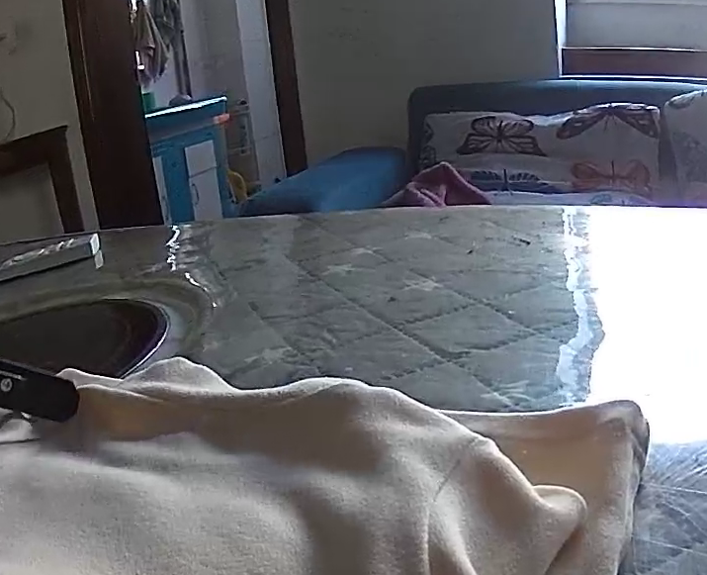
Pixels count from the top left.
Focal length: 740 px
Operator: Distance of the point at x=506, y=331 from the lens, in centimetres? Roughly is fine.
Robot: 36
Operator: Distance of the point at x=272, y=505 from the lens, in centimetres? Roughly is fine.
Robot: 20
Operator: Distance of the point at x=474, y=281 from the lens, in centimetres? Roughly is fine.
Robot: 44
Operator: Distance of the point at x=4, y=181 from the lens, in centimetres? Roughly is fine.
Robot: 261
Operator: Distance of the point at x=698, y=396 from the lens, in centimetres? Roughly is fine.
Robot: 27
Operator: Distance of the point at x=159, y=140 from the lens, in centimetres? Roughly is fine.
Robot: 315
